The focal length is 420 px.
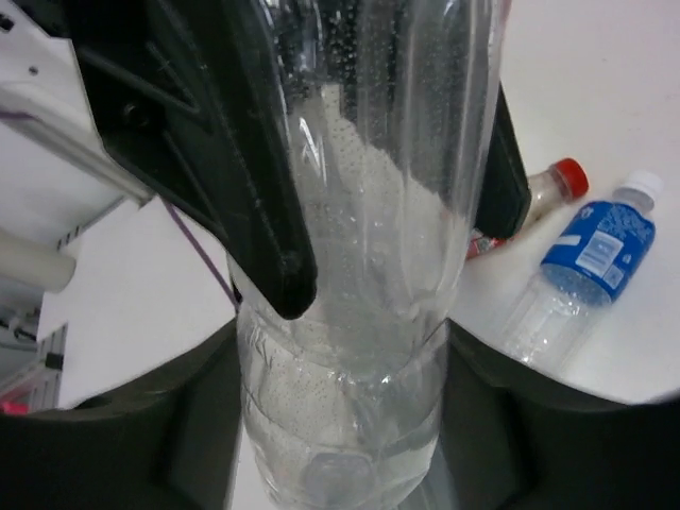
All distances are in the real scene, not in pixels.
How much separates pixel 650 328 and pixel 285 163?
37.2 cm

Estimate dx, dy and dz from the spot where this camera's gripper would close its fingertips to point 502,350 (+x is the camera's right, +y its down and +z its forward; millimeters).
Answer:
(145, 61, 231)

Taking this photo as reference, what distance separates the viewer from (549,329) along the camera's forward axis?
366 millimetres

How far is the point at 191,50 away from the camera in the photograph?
0.069 metres

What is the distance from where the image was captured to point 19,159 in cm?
79.0

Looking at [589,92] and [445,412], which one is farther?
[589,92]

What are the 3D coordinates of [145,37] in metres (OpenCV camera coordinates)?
(-0.045, -0.050, 0.093)

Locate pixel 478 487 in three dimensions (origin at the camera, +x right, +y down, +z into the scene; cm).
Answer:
(3.0, 5.1, 9.2)

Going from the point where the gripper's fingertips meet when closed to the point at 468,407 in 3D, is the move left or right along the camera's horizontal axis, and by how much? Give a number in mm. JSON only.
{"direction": "right", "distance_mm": 31}

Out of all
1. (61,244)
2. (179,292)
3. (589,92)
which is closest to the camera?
(589,92)

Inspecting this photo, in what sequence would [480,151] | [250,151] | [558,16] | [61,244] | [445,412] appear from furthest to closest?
[61,244] > [558,16] > [445,412] > [480,151] > [250,151]

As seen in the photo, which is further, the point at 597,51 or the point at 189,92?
the point at 597,51

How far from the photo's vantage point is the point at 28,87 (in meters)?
0.372

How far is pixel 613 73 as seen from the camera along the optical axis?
439mm

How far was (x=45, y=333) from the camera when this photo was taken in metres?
0.792

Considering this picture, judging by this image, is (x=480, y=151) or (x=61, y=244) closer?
(x=480, y=151)

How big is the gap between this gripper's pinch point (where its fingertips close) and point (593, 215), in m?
0.277

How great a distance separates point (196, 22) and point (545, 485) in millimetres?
90

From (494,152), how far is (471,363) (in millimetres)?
50

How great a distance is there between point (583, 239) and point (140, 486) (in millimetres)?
343

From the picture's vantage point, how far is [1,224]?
0.884 meters

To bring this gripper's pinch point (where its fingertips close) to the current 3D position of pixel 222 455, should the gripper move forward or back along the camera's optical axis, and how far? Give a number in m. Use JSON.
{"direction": "back", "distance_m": 0.038}

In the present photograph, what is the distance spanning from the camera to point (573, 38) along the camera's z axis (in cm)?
48.3

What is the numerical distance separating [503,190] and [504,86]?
1.542 feet

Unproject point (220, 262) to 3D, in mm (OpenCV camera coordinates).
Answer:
(-184, 7, 617)

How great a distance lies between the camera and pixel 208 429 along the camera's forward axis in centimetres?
10.0

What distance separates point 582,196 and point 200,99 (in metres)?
0.407
